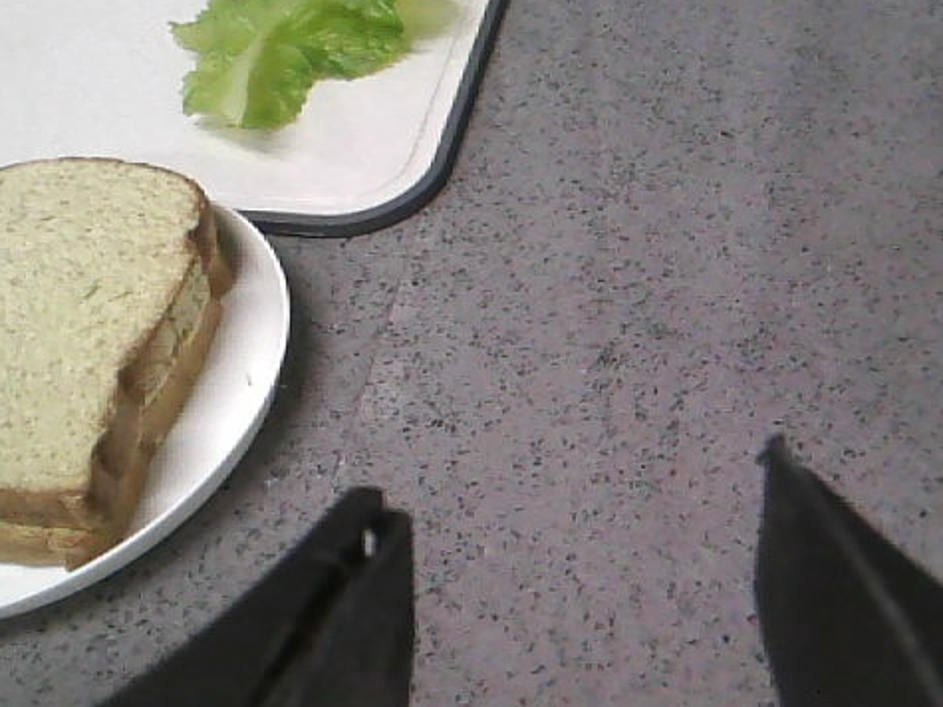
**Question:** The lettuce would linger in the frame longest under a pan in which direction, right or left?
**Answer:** Left

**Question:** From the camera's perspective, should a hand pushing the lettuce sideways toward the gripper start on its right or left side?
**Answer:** Left

